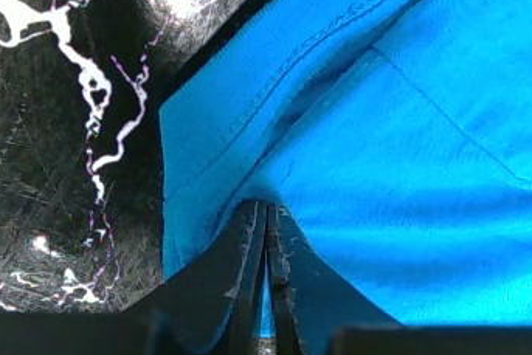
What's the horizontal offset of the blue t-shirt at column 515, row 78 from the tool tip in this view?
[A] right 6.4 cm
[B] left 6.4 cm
A
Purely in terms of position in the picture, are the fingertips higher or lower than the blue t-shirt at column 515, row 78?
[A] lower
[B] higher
A
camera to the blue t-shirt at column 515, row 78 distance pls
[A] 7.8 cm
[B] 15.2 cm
B
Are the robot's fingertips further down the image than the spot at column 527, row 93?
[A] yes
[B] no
A
